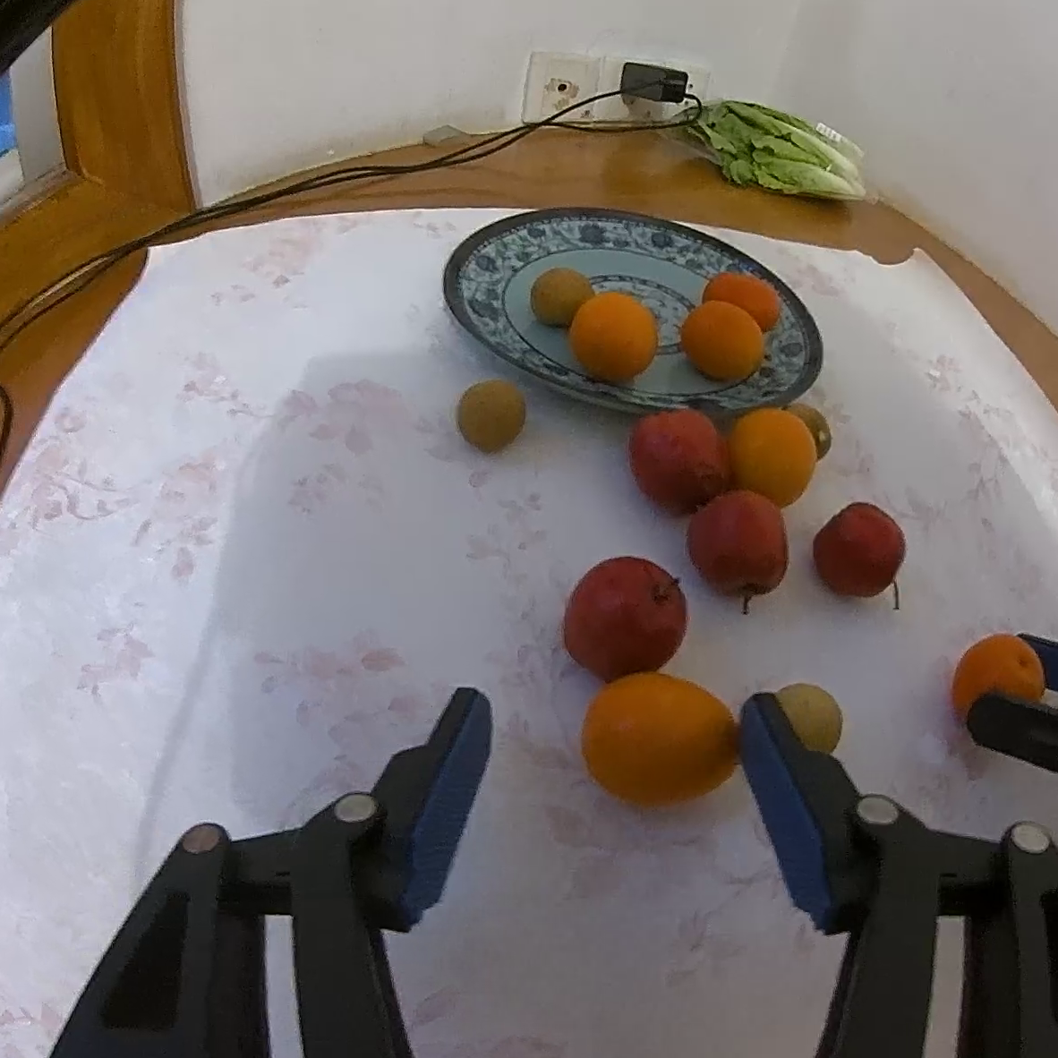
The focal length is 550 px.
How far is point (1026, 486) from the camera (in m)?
0.242
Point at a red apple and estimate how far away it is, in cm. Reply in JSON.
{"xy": [626, 617], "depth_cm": 12.9}
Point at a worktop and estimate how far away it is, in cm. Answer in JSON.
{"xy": [187, 576], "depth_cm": 13.5}
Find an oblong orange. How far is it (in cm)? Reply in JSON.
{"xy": [659, 738], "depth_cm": 11.3}
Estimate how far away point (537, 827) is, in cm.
12.4
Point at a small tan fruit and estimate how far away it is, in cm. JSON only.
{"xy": [809, 715], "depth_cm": 13.4}
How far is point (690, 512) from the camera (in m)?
0.175
